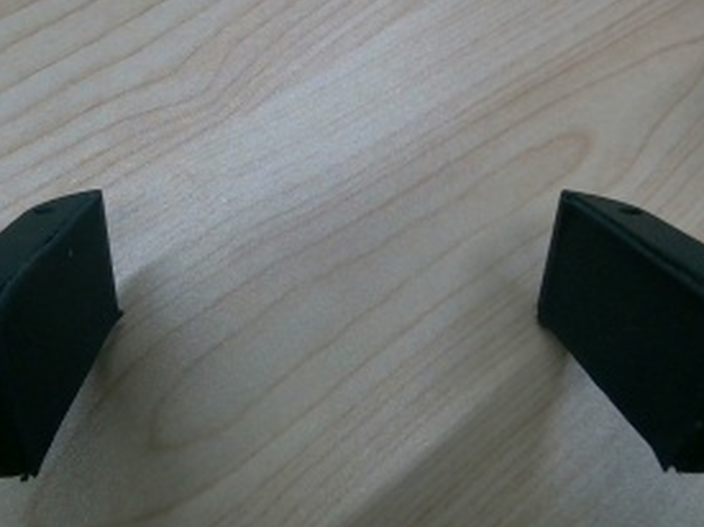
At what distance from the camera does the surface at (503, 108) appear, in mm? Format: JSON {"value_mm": 123}
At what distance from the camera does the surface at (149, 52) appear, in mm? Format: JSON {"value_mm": 119}
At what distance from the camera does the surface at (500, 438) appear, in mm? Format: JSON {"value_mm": 96}
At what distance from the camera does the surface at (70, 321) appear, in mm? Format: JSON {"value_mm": 74}
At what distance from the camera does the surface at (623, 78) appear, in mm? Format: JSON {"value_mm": 129}
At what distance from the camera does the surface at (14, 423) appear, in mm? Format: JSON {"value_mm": 62}
